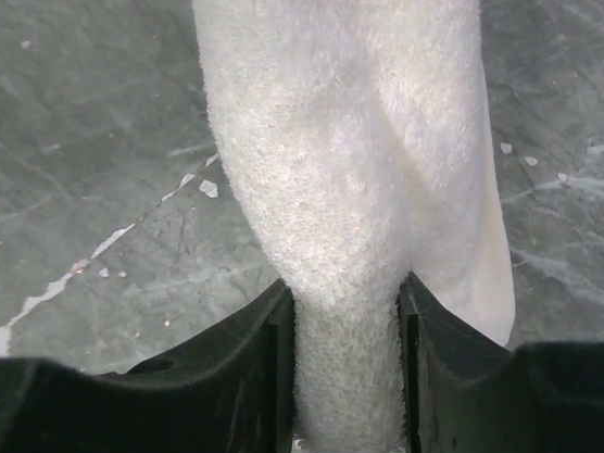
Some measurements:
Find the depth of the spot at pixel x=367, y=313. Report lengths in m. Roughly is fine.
0.12
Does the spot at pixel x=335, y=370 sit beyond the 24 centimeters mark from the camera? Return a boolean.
False
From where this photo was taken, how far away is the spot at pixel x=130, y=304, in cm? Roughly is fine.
22
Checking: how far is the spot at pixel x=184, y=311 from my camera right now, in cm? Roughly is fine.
21
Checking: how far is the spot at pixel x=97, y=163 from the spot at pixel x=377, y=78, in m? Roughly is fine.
0.14
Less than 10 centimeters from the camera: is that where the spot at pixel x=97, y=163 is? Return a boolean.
False
